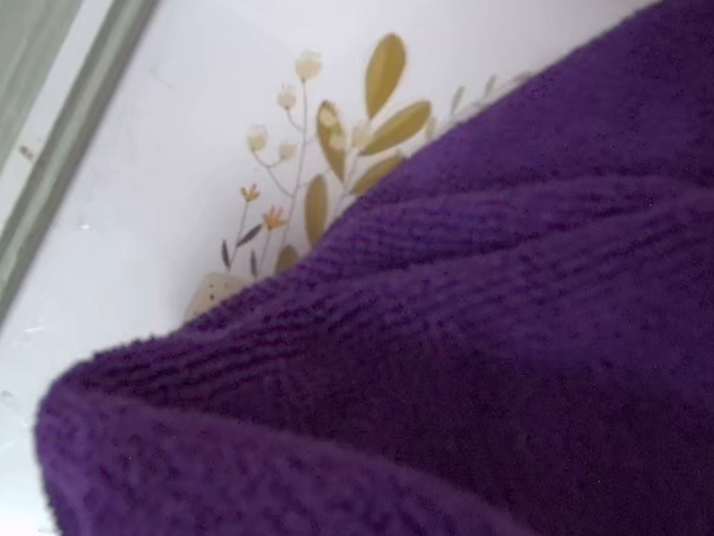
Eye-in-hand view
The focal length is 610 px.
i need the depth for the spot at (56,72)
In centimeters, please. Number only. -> 10.5
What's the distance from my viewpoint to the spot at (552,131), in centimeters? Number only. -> 9.9
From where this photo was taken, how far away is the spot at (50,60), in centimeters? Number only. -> 10.5
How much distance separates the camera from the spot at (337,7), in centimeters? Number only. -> 11.6
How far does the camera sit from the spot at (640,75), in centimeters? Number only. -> 9.9
